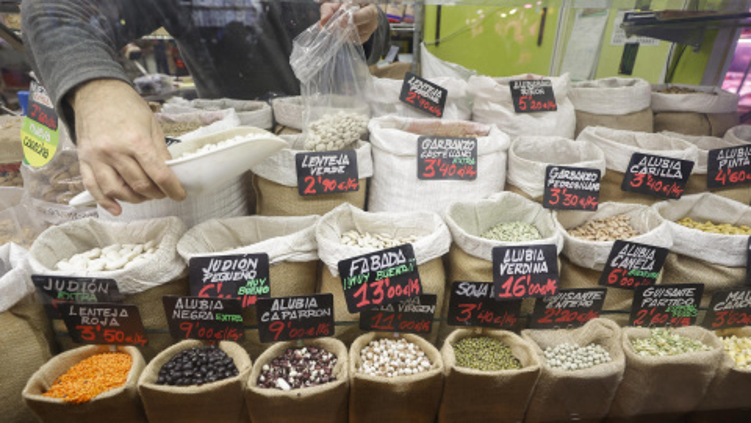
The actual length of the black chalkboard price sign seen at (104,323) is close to 140 millimetres.
